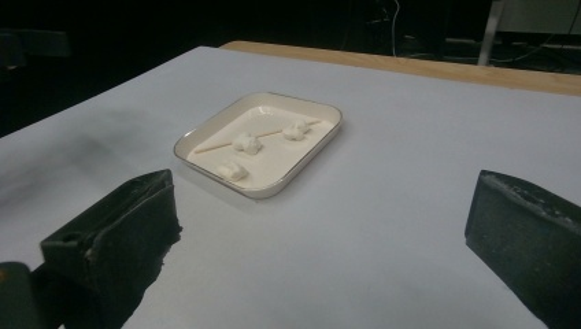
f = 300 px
Query: Could you estimate how far the point at <99, 32> is from the camera (mm)? Roughly is fine.
Result: I'd estimate 882 millimeters.
Query: distance camera the point at <435, 158>
In mm, please. Roughly is fine.
Result: About 272 millimeters from the camera.
Query: 110 millimeters: is the point at <178, 263> farther than that from the camera? Write 1 for yes and 0 for no.
Result: 1
Query: Check whether the distance from the camera to the point at <180, 173> is below 650 millimeters. Write 1 for yes and 0 for no.
Result: 1
Query: Please tell me the depth of the point at <62, 200> as seen from the camera. In mm, please. Roughly is fine.
Result: 319 millimeters.
Query: Next, the distance between the point at <62, 200> and the point at <576, 192>. In mm, please. Roughly is fine.
Result: About 469 millimeters.
Query: How far is the point at <256, 220> from where the picture was taken (mm)? Roughly is fine.
Result: Approximately 252 millimeters.
